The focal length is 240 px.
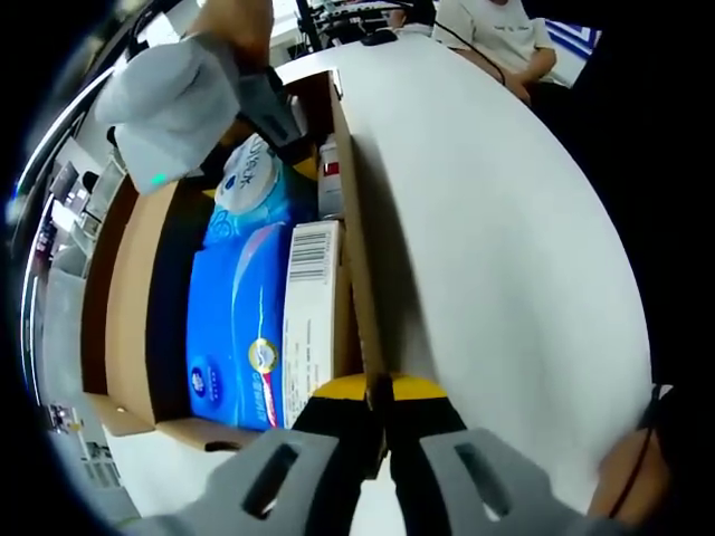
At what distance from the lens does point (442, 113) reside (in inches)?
9.43

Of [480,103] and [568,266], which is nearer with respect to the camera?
[568,266]

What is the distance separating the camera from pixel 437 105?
0.811ft

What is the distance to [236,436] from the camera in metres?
0.09

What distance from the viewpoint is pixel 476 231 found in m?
0.18

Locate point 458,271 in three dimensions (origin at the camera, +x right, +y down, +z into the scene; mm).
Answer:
(65, 1, 173)

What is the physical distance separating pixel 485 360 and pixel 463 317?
0.119 feet

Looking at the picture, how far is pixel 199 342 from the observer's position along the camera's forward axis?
12.9 cm

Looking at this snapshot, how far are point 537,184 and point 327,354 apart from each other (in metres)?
0.24

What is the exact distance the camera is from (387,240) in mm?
192

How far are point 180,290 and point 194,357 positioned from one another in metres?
0.06

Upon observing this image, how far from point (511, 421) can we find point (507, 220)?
165 millimetres

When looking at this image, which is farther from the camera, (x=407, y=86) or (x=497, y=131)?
(x=407, y=86)

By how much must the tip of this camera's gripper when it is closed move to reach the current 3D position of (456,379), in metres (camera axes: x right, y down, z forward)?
(0.061, 0.026, 0.022)

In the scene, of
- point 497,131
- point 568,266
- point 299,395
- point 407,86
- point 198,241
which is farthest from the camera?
point 407,86

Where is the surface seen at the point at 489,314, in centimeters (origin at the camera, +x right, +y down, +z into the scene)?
(8.6, 3.3, 15.7)

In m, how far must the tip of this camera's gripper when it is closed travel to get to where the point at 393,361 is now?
0.04

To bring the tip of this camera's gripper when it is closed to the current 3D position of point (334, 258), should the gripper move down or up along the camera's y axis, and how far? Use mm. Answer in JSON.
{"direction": "up", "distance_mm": 57}

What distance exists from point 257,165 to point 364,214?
0.355 ft

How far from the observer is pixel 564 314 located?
0.14 meters

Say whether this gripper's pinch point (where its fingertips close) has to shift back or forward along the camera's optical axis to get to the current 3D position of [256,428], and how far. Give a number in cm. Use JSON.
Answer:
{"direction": "back", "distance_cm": 1.9}

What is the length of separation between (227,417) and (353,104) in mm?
379

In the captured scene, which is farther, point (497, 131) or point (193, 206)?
point (497, 131)

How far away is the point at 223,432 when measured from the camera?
0.10m

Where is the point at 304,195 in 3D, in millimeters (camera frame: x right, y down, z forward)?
(-60, -64, 189)

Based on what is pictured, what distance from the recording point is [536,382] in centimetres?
13.2

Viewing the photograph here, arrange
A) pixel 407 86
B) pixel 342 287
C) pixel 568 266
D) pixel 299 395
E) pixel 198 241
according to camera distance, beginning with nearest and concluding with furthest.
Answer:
pixel 299 395, pixel 342 287, pixel 568 266, pixel 198 241, pixel 407 86
